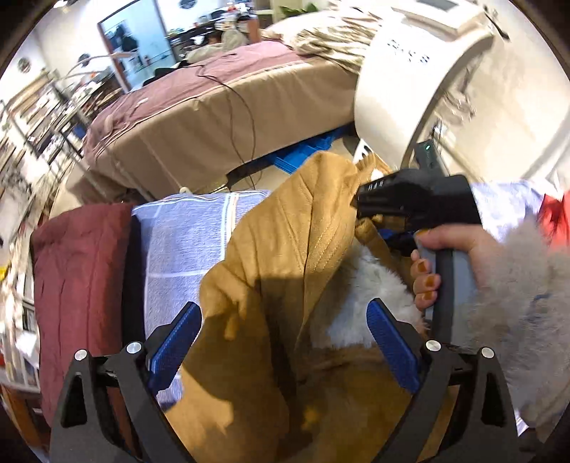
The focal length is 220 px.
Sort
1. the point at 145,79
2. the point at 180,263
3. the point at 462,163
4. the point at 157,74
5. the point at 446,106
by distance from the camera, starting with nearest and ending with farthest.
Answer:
1. the point at 180,263
2. the point at 446,106
3. the point at 462,163
4. the point at 157,74
5. the point at 145,79

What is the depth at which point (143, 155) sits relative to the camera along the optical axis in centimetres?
76.3

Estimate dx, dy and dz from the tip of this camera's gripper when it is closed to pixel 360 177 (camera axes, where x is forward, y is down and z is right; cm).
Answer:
(7.5, -9.5, 7.5)

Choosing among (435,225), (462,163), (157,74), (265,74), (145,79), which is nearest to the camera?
(435,225)

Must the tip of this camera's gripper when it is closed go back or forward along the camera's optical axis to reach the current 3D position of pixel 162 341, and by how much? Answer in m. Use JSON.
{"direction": "back", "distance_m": 0.055}

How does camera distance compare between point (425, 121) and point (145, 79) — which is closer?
point (425, 121)

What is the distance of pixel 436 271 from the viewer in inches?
5.11

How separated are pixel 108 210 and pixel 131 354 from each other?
0.302 meters

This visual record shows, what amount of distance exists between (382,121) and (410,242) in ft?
2.680

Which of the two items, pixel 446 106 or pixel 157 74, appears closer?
pixel 446 106

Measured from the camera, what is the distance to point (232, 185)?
48.28 inches

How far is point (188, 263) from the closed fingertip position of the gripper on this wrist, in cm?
25.9

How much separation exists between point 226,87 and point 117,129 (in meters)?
0.526

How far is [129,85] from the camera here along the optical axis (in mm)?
2434

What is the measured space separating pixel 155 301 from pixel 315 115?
42.10 inches

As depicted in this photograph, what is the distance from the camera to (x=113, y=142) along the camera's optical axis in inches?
25.62

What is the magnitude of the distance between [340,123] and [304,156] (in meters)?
0.290

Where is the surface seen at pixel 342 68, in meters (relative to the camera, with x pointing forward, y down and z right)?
(0.787, -0.809, 0.268)

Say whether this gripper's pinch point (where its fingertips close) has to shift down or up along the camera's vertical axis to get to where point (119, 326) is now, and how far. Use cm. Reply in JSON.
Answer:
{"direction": "down", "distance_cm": 9.1}

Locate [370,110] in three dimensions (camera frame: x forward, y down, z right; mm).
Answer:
(787, -556, 368)

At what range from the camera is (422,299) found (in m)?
0.127

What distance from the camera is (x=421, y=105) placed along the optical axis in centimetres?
54.2

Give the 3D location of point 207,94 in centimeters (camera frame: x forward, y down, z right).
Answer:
(69.9, -57.2, -31.0)

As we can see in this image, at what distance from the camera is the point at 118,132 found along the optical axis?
0.661m

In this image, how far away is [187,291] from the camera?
0.316 m

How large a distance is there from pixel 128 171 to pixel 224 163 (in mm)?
481

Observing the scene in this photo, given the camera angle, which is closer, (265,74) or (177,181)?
(265,74)
